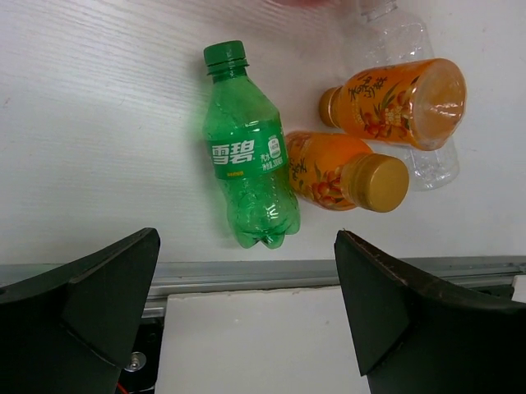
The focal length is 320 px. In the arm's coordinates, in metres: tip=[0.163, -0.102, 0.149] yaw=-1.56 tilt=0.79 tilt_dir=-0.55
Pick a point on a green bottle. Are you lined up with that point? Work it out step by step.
Green bottle: at (243, 133)
Where the gripper would land if it went straight down: (173, 184)
Offset right in the image ≈ 0.038 m
Offset up in the image ≈ 0.044 m
Image right, in the arm's axes = (cos(yaw), sin(yaw)) = (cos(-1.56), sin(-1.56)) = (0.011, -1.000)
Image up, in the arm's axes = (-sin(yaw), cos(yaw)) = (1.000, 0.011)
Move = offset right · image right + offset up · image up = 0.038 · (0.011, -1.000) + 0.044 · (1.000, 0.011) = (0.044, -0.038) m
Goal = tip + move = (0.163, -0.102) + (0.044, -0.038) = (0.207, -0.140) m
Distance to move = √(0.044² + (-0.038)²) = 0.058 m
Lined up (within 0.02 m)? 0.058 ≥ 0.02, so no
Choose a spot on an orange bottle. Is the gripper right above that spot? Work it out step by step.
Orange bottle: at (334, 170)
Where the gripper would land if it went straight down: (173, 184)
Offset right in the image ≈ 0.097 m
Offset up in the image ≈ 0.017 m
Image right, in the arm's axes = (cos(yaw), sin(yaw)) = (cos(-1.56), sin(-1.56)) = (0.011, -1.000)
Image up, in the arm's axes = (-sin(yaw), cos(yaw)) = (1.000, 0.011)
Move = offset right · image right + offset up · image up = 0.097 · (0.011, -1.000) + 0.017 · (1.000, 0.011) = (0.018, -0.097) m
Goal = tip + move = (0.163, -0.102) + (0.018, -0.097) = (0.181, -0.199) m
Distance to move = √(0.018² + (-0.097)²) = 0.099 m
Lined up (within 0.02 m)? 0.099 ≥ 0.02, so no
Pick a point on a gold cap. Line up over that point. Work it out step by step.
Gold cap: at (379, 176)
Where the gripper would land if it went straight down: (173, 184)
Offset right in the image ≈ 0.107 m
Offset up in the image ≈ 0.017 m
Image right, in the arm's axes = (cos(yaw), sin(yaw)) = (cos(-1.56), sin(-1.56)) = (0.011, -1.000)
Image up, in the arm's axes = (-sin(yaw), cos(yaw)) = (1.000, 0.011)
Move = offset right · image right + offset up · image up = 0.107 · (0.011, -1.000) + 0.017 · (1.000, 0.011) = (0.018, -0.107) m
Goal = tip + move = (0.163, -0.102) + (0.018, -0.107) = (0.181, -0.209) m
Distance to move = √(0.018² + (-0.107)²) = 0.109 m
Lined up to begin with (within 0.02 m)? 0.109 ≥ 0.02, so no
